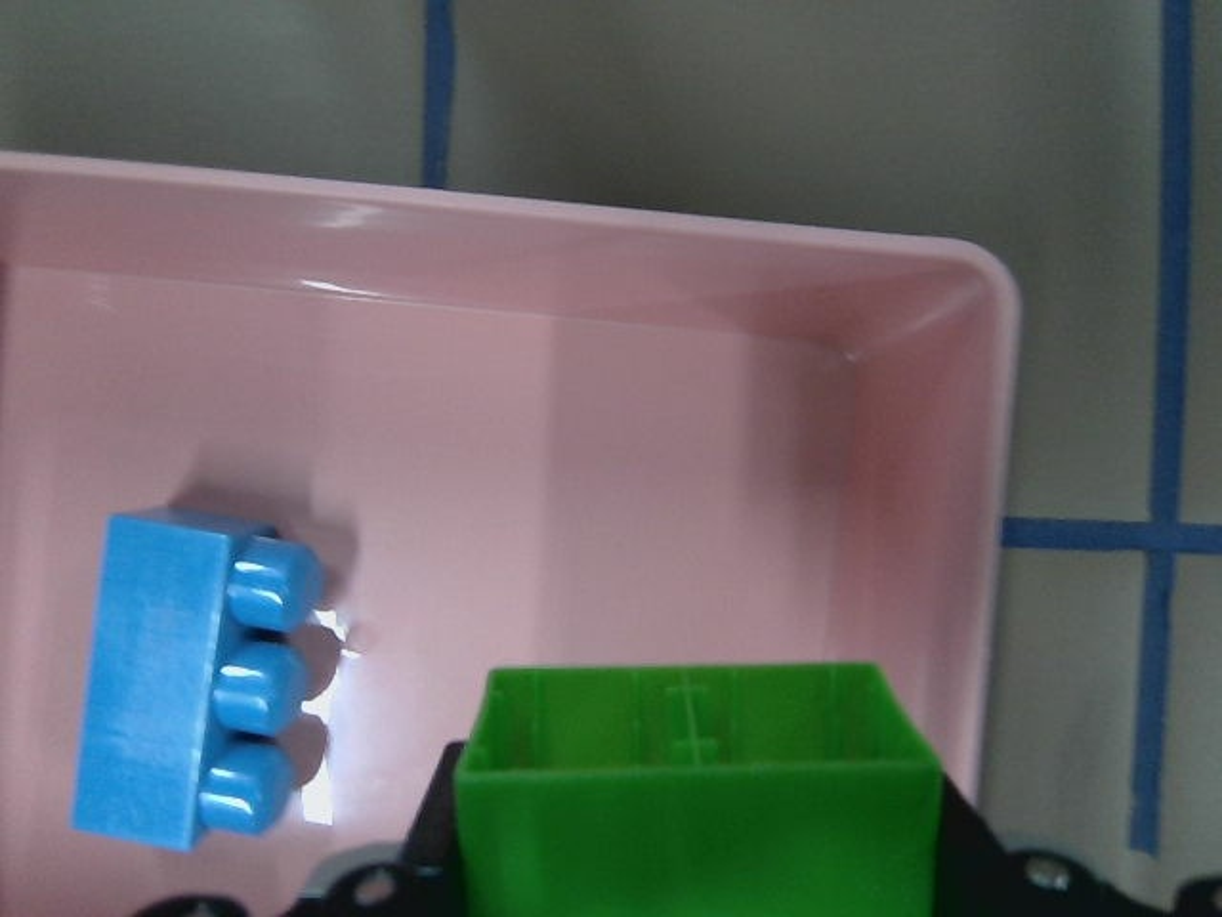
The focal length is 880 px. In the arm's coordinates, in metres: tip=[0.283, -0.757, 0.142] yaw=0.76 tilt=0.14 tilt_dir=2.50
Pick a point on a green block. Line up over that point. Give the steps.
Green block: at (699, 793)
Going straight down, the gripper lands at: (682, 784)
Error right in the picture ≈ 0.000 m
Error up in the picture ≈ 0.012 m
Picture right, in the arm's axes = (cos(yaw), sin(yaw)) = (cos(0.76), sin(0.76)) = (0.725, 0.689)
Picture up, in the arm's axes = (-sin(yaw), cos(yaw)) = (-0.689, 0.725)
Move = error right × picture right + error up × picture up = 0.000 × (0.725, 0.689) + 0.012 × (-0.689, 0.725) = (-0.008, 0.009) m
New position = tip + move = (0.283, -0.757) + (-0.008, 0.009) = (0.275, -0.748) m
Distance to move = √((-0.008)² + 0.009²) = 0.012 m
Lined up to begin with (within 0.02 m)? 0.012 < 0.02, so yes
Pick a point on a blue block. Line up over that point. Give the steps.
Blue block: at (201, 707)
Going straight down, the gripper lands at: (682, 784)
Error right in the picture ≈ -0.141 m
Error up in the picture ≈ -0.009 m, after correcting for the viewing angle (in raw pixels, the point is above the landing spot)
Picture right, in the arm's axes = (cos(yaw), sin(yaw)) = (cos(0.76), sin(0.76)) = (0.725, 0.689)
Picture up, in the arm's axes = (-sin(yaw), cos(yaw)) = (-0.689, 0.725)
Move = error right × picture right + error up × picture up = -0.141 × (0.725, 0.689) + (-0.009) × (-0.689, 0.725) = (-0.096, -0.104) m
New position = tip + move = (0.283, -0.757) + (-0.096, -0.104) = (0.187, -0.861) m
Distance to move = √((-0.096)² + (-0.104)²) = 0.142 m
Lined up to begin with (within 0.02 m)? 0.142 ≥ 0.02, so no
